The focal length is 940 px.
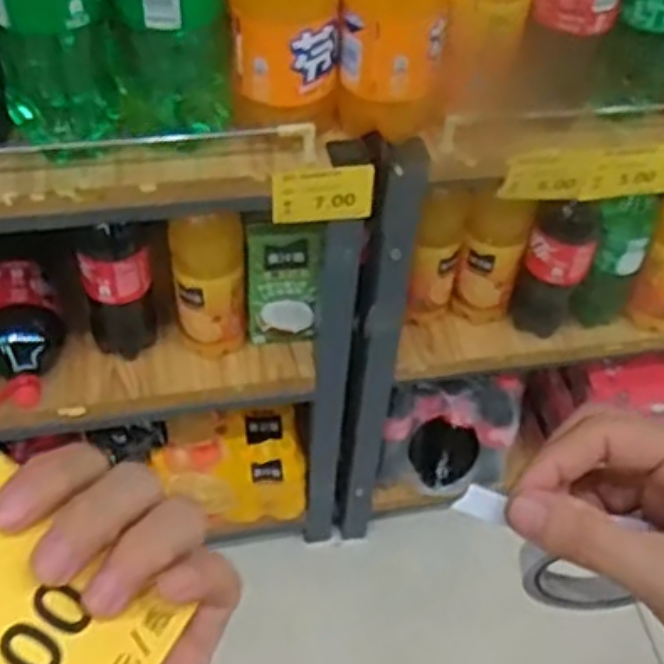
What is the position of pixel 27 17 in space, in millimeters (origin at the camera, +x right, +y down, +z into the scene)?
(-268, -278, 834)

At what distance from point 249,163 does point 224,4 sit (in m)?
0.157

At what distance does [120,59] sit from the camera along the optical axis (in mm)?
906

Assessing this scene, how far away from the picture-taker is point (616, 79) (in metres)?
1.000

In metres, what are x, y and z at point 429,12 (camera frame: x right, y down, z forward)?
(0.096, -0.312, 0.909)

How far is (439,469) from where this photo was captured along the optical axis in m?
1.522

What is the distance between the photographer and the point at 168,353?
1227 mm

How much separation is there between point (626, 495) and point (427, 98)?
712 millimetres

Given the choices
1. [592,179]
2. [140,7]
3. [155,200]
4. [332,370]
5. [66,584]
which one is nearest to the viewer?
[66,584]

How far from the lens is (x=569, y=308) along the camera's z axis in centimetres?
128.7

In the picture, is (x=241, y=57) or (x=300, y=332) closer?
(x=241, y=57)

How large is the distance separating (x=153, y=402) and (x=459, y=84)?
553 millimetres

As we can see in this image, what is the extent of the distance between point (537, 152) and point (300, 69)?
0.277 metres

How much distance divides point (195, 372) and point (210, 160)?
1.158ft

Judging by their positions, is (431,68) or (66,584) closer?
(66,584)

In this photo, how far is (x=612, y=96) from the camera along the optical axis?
1.010 metres

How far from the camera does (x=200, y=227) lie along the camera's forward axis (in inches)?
42.65

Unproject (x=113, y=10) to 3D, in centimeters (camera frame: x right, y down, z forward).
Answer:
(-19.5, -28.7, 84.2)

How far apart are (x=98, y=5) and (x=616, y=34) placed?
521 mm

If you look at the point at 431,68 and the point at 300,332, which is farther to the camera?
the point at 300,332

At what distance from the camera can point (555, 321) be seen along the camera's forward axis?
1293 millimetres

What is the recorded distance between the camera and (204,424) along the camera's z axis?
4.504 ft

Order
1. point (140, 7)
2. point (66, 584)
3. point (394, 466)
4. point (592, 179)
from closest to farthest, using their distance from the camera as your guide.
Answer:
point (66, 584) → point (140, 7) → point (592, 179) → point (394, 466)
